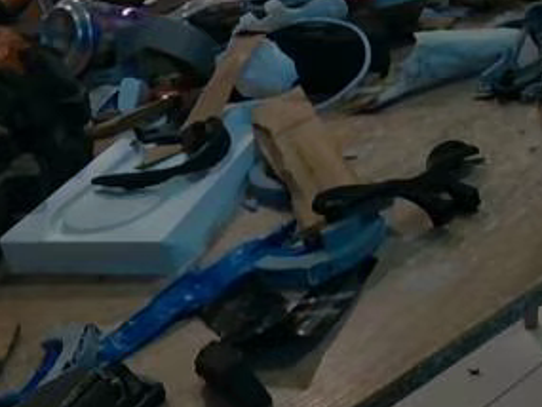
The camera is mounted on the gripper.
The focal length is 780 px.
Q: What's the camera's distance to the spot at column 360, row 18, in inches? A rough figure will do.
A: I'd say 23 in.
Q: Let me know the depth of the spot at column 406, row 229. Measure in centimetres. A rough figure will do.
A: 37 cm from the camera.
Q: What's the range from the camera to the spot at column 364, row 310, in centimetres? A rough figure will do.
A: Estimated at 32 cm.
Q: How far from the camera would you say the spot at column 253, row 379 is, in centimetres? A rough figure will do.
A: It's roughly 29 cm from the lens.
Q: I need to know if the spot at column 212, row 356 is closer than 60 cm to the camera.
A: yes
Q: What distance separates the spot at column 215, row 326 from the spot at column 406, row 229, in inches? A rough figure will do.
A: Roughly 4 in in a straight line.
